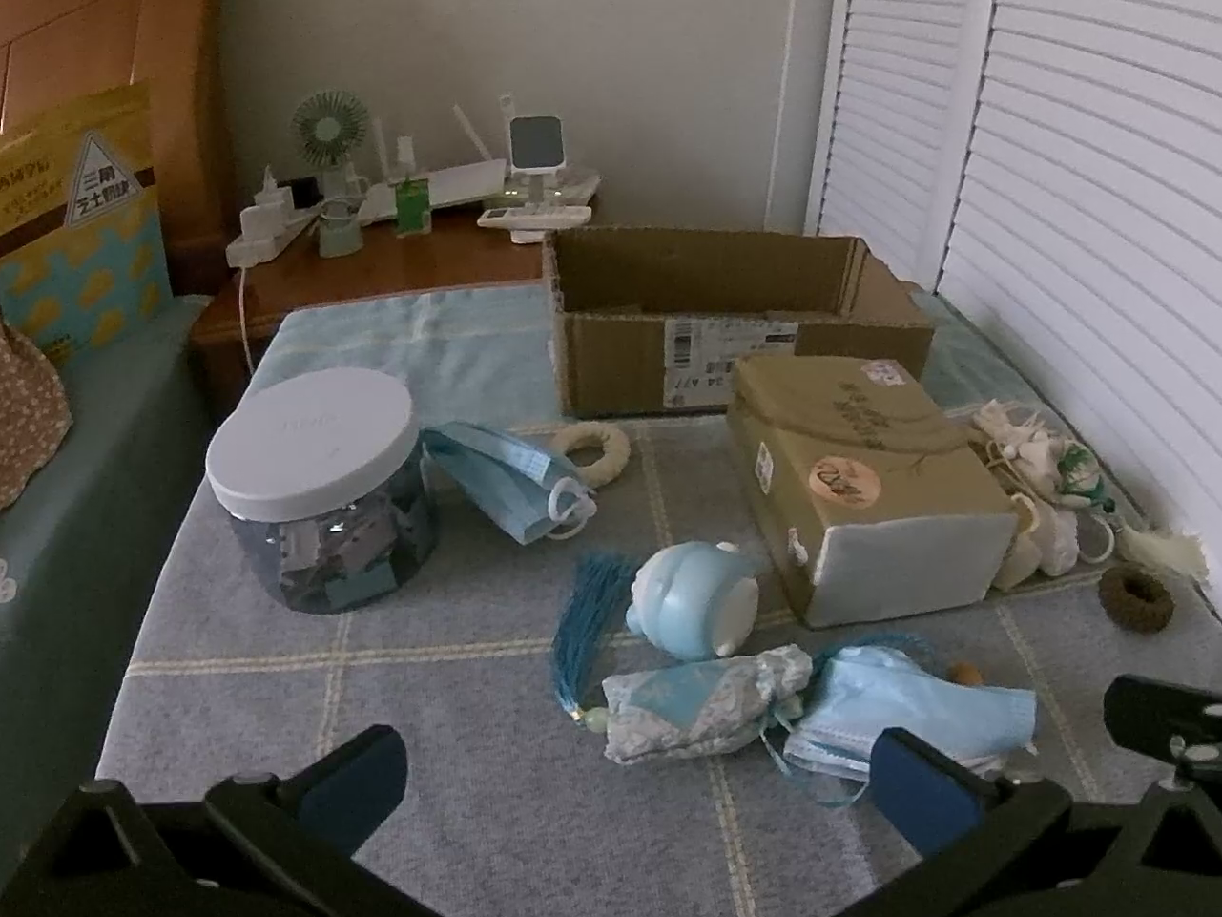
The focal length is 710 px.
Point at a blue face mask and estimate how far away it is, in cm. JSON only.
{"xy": [533, 494], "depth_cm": 29.7}
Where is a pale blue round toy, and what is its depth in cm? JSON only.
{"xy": [693, 593], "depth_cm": 25.6}
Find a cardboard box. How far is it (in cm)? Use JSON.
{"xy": [878, 511], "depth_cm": 26.4}
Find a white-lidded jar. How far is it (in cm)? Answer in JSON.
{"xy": [316, 481], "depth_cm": 25.4}
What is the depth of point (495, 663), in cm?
28.3
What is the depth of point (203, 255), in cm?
72.3
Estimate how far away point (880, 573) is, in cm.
28.0
